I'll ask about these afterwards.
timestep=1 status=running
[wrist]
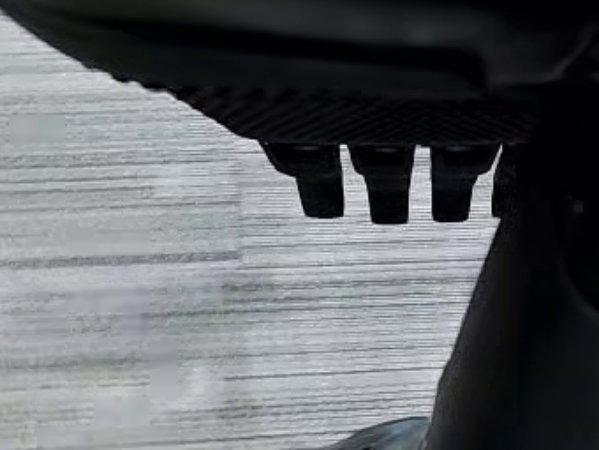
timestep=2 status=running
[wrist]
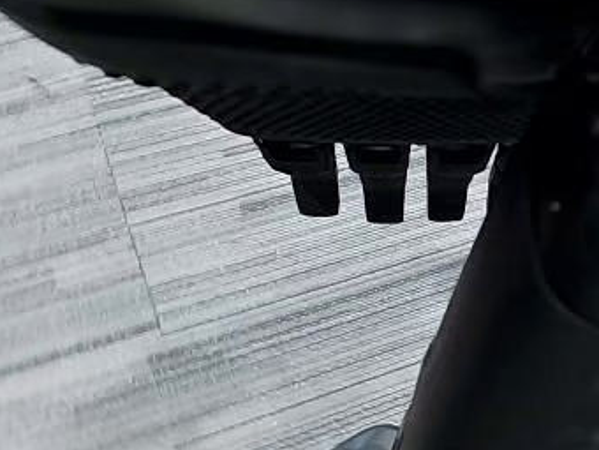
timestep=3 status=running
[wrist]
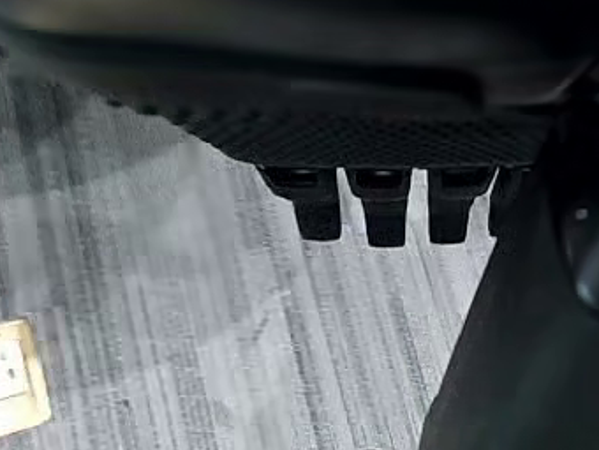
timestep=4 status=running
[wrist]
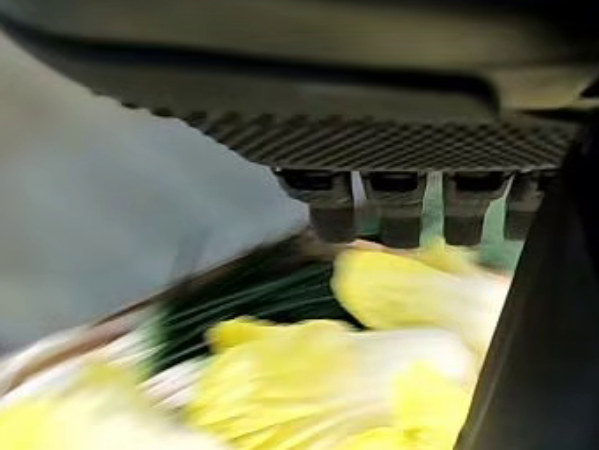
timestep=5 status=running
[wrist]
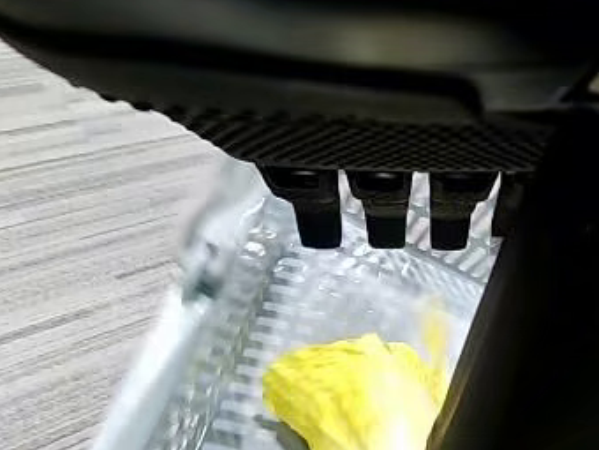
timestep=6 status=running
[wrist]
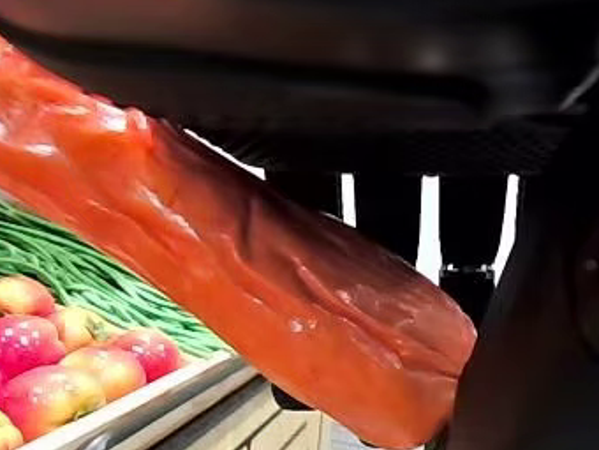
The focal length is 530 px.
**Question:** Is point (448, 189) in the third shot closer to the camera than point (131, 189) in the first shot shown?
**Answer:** yes

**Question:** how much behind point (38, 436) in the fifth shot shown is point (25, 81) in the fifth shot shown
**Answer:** about 54.3cm

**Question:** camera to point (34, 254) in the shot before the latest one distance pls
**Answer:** about 93.4cm

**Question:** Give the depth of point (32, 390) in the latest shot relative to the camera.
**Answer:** about 47.1cm

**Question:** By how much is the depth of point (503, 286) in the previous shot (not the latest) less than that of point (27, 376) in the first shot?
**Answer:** 57.3cm

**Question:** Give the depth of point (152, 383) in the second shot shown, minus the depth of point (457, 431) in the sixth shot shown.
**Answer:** 55.4cm

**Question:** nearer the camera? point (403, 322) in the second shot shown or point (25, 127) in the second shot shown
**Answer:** point (403, 322) in the second shot shown

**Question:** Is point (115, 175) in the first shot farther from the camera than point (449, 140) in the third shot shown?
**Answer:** yes

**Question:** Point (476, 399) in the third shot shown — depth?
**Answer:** about 5.9cm

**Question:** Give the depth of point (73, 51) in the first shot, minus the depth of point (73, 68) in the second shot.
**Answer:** -67.1cm

